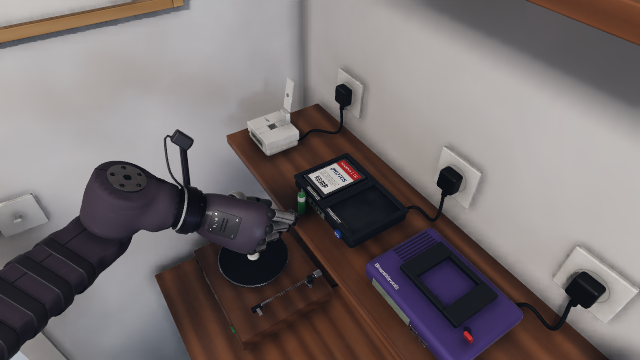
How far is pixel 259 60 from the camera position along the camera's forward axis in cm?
96.6

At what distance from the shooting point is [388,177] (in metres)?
0.863

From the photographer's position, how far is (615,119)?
474mm

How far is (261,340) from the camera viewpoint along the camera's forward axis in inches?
40.51

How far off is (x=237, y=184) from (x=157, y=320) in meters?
0.547

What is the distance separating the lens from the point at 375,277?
0.656 metres

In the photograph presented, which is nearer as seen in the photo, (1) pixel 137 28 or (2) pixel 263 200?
(2) pixel 263 200

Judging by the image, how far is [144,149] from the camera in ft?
3.076

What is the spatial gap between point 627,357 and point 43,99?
101.9 cm

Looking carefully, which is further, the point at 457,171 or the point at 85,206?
the point at 457,171

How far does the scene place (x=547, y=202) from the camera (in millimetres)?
591

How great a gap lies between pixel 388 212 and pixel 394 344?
0.235 metres

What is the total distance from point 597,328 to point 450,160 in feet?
1.056

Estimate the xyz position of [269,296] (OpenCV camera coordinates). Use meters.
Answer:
(-0.128, 0.295, 1.062)

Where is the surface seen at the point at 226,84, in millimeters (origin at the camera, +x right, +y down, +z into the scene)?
(-213, -218, 955)

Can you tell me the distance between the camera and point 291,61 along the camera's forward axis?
101.9 cm

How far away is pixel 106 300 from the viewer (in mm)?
1154

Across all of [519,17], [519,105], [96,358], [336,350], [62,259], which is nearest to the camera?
[62,259]

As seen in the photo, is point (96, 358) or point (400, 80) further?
point (96, 358)

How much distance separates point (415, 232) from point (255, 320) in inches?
19.02

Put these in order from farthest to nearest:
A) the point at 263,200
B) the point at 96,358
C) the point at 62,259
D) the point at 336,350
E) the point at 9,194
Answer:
the point at 96,358, the point at 336,350, the point at 9,194, the point at 263,200, the point at 62,259

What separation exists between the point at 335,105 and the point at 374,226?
37.0 centimetres

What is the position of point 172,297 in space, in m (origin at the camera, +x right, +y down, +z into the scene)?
(-0.394, 0.314, 1.121)
